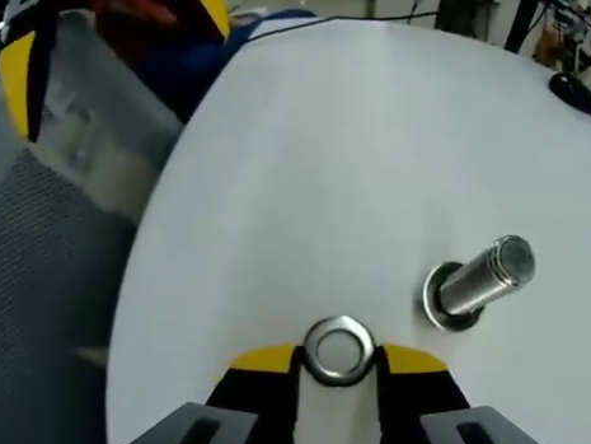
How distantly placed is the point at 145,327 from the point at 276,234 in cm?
10.2

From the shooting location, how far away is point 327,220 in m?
0.156

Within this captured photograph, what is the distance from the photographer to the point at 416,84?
0.212 meters

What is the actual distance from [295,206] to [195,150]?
101 millimetres

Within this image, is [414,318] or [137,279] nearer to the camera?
[414,318]

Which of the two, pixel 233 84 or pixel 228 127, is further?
pixel 233 84

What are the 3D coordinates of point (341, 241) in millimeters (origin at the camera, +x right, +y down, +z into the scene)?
(25, 11, 148)

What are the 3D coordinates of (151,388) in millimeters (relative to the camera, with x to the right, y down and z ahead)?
(-88, 96, 120)

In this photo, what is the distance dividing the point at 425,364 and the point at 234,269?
0.110 m

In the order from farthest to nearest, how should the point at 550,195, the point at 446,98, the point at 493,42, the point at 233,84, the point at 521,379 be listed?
the point at 493,42, the point at 233,84, the point at 446,98, the point at 550,195, the point at 521,379

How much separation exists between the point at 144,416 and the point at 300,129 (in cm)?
22.5

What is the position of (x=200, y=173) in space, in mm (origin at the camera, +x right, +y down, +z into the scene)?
(-70, -35, 187)

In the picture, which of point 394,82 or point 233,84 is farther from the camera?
point 233,84

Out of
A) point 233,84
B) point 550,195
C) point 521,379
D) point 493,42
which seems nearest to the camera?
point 521,379

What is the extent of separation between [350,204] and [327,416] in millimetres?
120

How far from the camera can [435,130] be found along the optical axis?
18.1 cm

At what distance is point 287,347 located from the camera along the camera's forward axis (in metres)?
0.100

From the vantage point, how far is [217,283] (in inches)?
5.76

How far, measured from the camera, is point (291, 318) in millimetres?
132

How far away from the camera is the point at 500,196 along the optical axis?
5.79 inches

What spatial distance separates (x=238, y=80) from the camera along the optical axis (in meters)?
0.242

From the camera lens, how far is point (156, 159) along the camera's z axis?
215 millimetres
